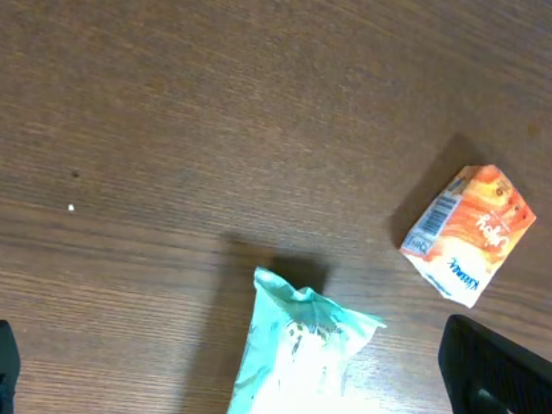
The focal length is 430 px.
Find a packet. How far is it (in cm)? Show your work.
Position in the image: (474, 223)
Opposite edges: (430, 283), (507, 180)
Apparent span = sqrt((507 - 430)**2 + (283 - 180)**2) = 129 px
Actual span ~ 8.0 cm
Depth = focal length * actual span / apparent span = 430 * 8.0 / 129 = 26.7 cm
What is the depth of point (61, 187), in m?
0.21
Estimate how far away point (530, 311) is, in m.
0.32
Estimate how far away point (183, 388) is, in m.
0.24
